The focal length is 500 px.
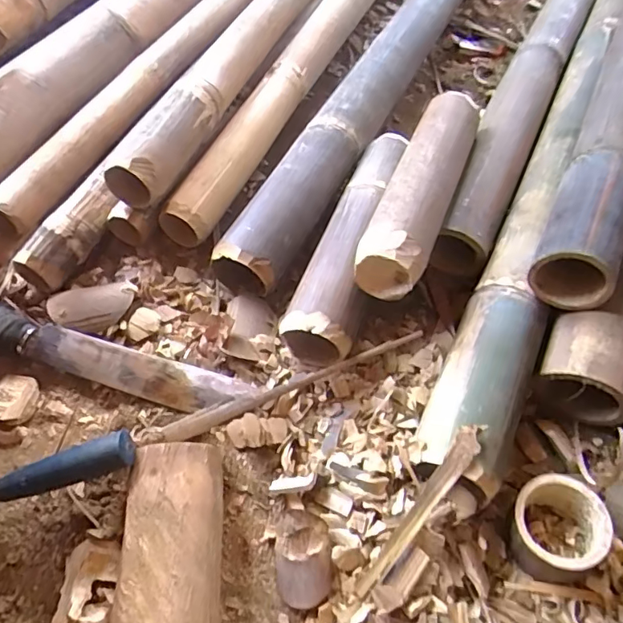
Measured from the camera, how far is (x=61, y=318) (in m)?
0.460

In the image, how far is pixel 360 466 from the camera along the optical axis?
388 millimetres

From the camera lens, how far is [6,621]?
35.2cm

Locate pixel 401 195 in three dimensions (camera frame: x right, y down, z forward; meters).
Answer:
(0.078, -0.101, 0.438)

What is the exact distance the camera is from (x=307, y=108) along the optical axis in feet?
2.258

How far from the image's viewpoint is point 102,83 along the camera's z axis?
1.973ft

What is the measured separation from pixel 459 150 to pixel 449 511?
344 millimetres

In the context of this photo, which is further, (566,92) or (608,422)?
(566,92)

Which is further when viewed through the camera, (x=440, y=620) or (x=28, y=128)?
(x=28, y=128)

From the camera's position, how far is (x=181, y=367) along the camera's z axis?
1.457 ft

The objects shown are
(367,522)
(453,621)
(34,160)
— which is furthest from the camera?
(34,160)

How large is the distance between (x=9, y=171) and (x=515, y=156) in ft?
1.780

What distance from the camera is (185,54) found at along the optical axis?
0.667 meters

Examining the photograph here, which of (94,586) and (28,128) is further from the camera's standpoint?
(28,128)

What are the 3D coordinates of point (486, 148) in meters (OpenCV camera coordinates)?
(0.196, -0.183, 0.564)

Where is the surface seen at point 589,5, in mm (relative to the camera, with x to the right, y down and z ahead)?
(427, -470, 772)

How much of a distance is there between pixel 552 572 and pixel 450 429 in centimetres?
12.7

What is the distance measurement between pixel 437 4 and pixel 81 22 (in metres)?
0.489

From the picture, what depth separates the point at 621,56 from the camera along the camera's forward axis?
0.579 m

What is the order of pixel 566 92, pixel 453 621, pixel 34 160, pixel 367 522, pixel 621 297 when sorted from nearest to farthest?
1. pixel 453 621
2. pixel 367 522
3. pixel 621 297
4. pixel 34 160
5. pixel 566 92

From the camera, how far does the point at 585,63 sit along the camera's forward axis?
0.662 m

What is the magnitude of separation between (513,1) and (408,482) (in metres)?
0.914

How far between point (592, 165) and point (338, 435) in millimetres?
332
